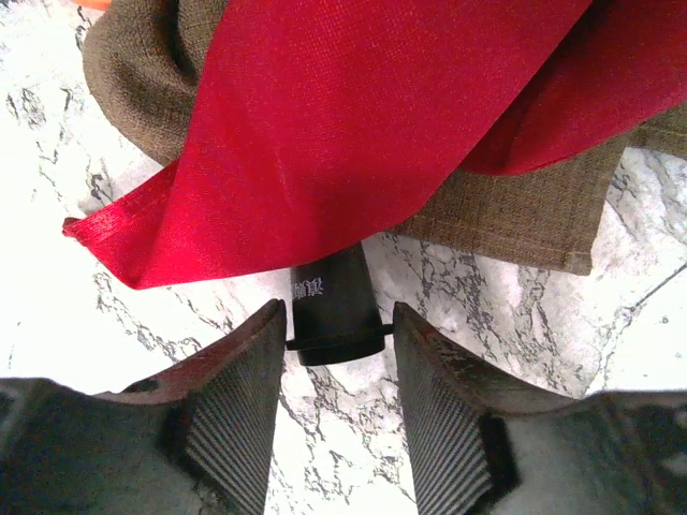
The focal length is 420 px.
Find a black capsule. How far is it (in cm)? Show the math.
Location: (335, 311)
Edges: (294, 326), (374, 296)
Size in pixels = sqrt((374 - 294)^2 + (326 - 296)^2) = 85 px
Physical size: about 2.8 cm
Depth = focal length * physical size / size in pixels = 420 * 2.8 / 85 = 13.8 cm
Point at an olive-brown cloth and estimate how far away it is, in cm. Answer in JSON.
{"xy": [515, 215], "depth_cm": 16.2}
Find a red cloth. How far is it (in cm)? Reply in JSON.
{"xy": [354, 129], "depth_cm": 8.5}
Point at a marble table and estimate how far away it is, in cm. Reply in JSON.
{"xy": [64, 323], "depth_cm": 15.6}
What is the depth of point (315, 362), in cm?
13.9
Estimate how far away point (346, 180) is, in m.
0.096
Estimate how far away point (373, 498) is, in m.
0.166
